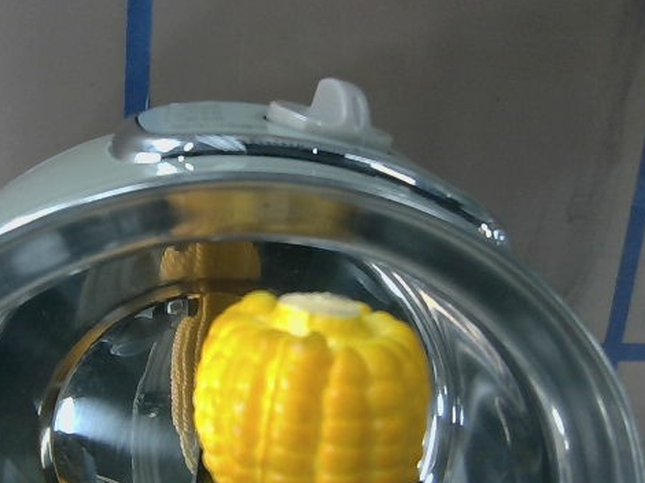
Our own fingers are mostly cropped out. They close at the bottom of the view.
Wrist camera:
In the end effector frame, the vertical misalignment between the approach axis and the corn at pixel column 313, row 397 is 3.2 centimetres up.
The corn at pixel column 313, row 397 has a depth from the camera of 12.1 centimetres.
